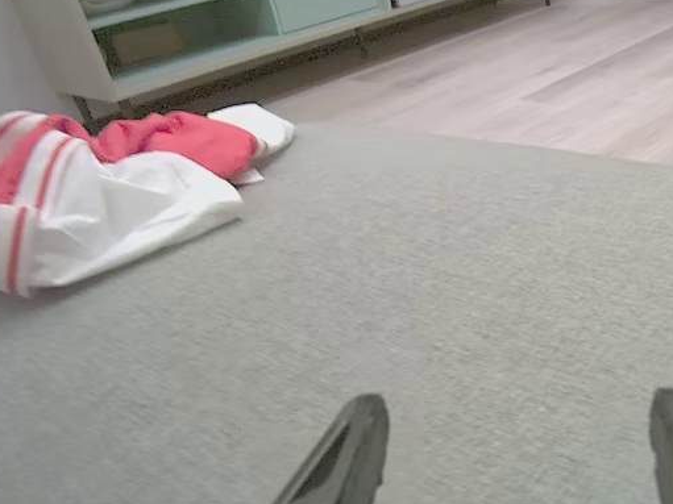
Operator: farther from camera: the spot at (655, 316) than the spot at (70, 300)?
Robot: no
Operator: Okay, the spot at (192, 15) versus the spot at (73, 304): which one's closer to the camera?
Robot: the spot at (73, 304)
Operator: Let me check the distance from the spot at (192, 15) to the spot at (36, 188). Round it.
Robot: 208 centimetres
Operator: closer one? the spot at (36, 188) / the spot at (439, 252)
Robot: the spot at (439, 252)
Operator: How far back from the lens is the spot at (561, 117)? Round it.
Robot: 165 centimetres
